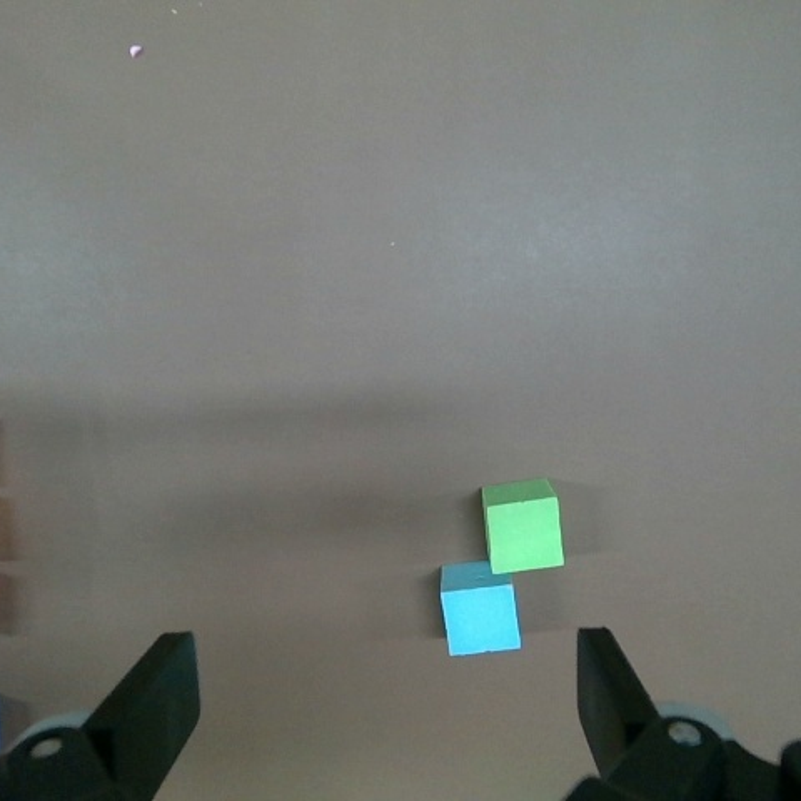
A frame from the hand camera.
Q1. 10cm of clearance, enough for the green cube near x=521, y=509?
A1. Yes.

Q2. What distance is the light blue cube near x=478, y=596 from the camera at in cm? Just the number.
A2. 54.2

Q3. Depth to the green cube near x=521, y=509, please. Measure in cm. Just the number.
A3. 52.8

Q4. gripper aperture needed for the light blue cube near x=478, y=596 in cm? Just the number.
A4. 6.2

